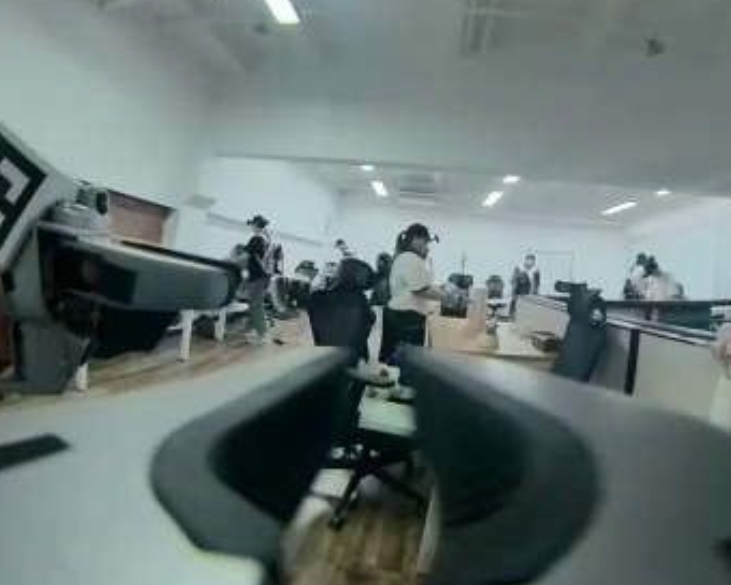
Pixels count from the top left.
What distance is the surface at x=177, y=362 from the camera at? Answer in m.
2.81 m

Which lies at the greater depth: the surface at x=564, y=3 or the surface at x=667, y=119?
the surface at x=667, y=119

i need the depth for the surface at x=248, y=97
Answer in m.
3.03 m

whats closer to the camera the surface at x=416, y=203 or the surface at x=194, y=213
the surface at x=194, y=213

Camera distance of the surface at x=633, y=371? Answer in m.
1.15 m

